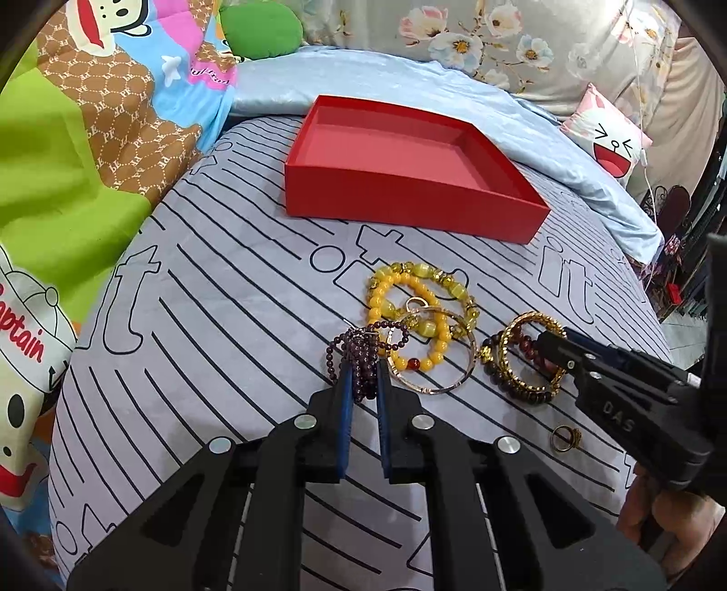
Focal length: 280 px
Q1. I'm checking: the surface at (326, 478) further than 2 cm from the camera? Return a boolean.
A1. true

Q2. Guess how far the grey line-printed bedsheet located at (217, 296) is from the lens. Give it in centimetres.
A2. 16.6

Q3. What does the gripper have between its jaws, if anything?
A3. A dark beaded string

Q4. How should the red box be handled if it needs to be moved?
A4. Grip it by a side wall and keep it level so it doesn't tip.

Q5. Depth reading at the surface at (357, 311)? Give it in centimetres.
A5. 17.9

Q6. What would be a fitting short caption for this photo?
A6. Sorting jewellery on a bed

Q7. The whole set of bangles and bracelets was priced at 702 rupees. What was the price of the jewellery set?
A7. 702 rupees

